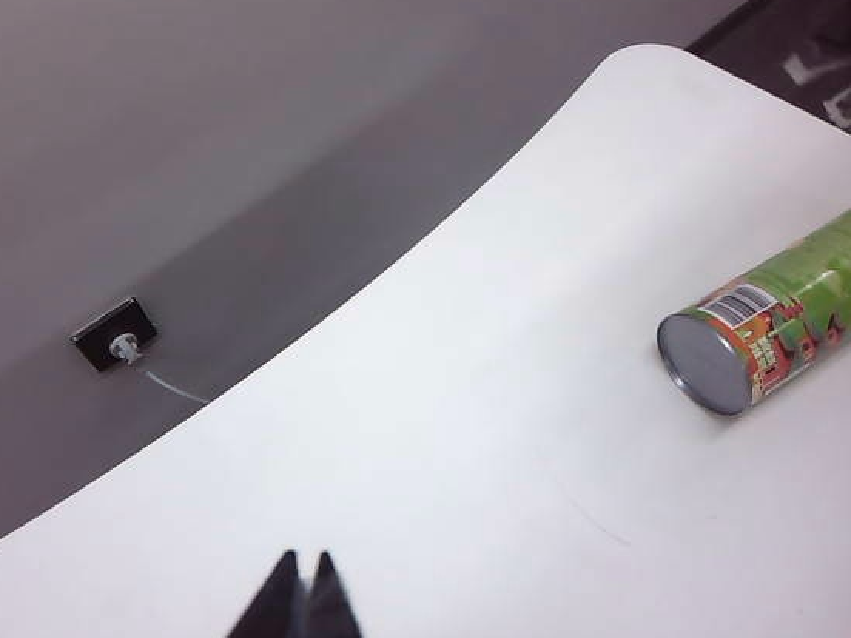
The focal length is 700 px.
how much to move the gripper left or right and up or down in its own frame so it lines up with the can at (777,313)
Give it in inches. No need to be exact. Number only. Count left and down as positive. (-9, 5)
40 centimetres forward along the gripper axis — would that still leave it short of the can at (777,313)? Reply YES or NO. NO
